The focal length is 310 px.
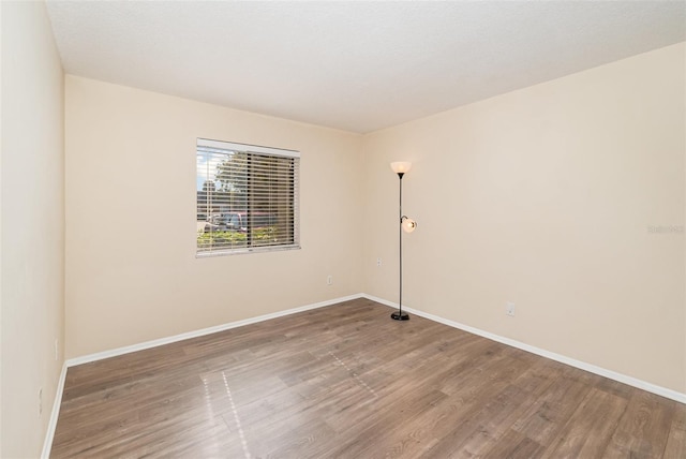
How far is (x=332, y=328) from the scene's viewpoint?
11.8 feet

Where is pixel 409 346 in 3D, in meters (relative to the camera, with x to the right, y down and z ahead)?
(0.67, 1.17, 3.13)

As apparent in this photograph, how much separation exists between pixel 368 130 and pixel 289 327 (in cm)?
294

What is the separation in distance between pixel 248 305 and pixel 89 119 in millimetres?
2403

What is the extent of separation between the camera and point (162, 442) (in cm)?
183

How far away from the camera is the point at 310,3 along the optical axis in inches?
70.5

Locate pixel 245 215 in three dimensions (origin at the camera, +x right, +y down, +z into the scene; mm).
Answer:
(-1180, -176, 3805)

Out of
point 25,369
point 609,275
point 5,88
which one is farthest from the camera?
point 609,275

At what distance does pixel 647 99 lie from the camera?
2.37 meters

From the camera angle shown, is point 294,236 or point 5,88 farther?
point 294,236

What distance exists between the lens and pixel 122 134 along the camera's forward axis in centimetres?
293

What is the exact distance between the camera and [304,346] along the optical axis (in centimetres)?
313

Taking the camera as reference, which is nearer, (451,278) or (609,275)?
(609,275)

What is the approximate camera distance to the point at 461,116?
3.54 meters

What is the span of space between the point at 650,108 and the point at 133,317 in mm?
4739

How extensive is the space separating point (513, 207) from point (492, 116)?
0.98 m

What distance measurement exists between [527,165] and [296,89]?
92.9 inches

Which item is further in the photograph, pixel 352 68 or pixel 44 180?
pixel 352 68

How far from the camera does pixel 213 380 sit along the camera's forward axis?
8.25ft

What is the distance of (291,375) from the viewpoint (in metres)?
2.58

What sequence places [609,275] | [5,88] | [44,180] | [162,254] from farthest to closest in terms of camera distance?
[162,254]
[609,275]
[44,180]
[5,88]

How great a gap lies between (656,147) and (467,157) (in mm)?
1513

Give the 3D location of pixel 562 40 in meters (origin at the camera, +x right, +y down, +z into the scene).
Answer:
(1.53, -1.32, 2.19)
